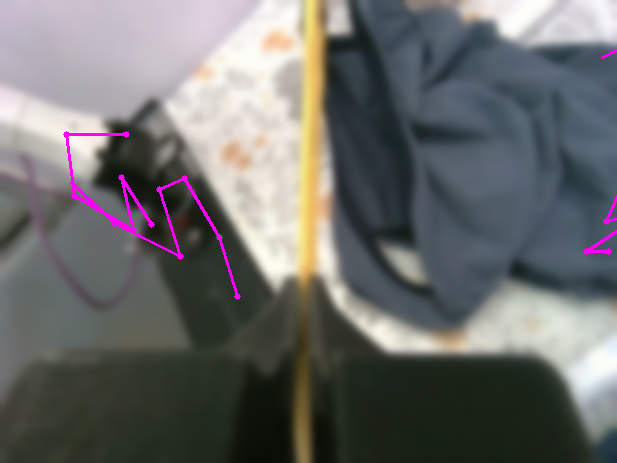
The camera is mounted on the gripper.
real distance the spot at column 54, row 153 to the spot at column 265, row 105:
28.8 cm
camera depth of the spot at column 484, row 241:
27.8 cm
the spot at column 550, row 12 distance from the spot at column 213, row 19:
56.3 cm
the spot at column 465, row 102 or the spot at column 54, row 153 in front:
the spot at column 465, row 102
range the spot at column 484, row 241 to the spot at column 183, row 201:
41.3 cm
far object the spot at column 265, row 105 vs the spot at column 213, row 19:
the spot at column 213, row 19
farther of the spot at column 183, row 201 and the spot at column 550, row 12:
the spot at column 183, row 201
